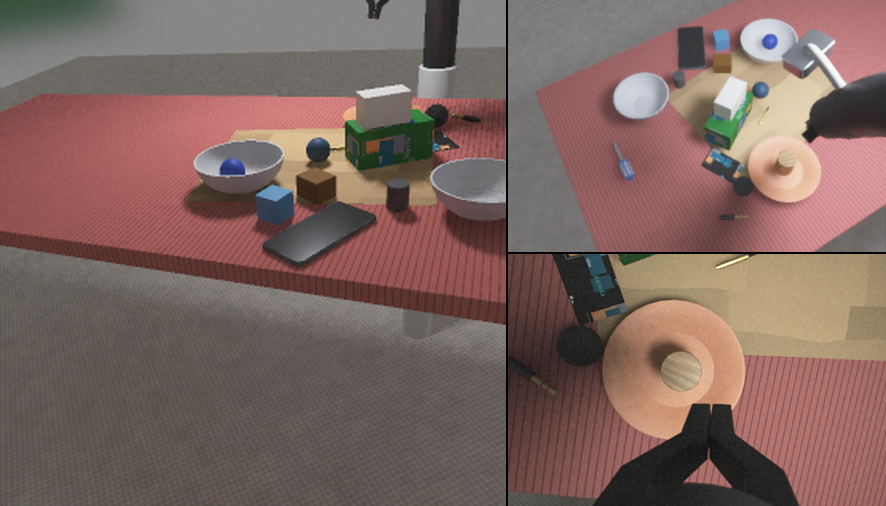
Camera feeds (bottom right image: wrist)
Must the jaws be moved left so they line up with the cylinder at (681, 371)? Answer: Yes.
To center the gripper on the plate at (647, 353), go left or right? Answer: Left.
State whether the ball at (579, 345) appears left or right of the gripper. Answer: Left.
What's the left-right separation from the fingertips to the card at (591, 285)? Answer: 14.5 cm to the left.
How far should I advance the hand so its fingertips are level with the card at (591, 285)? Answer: Around 19.7 cm.
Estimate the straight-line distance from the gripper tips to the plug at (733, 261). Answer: Around 23.5 cm.
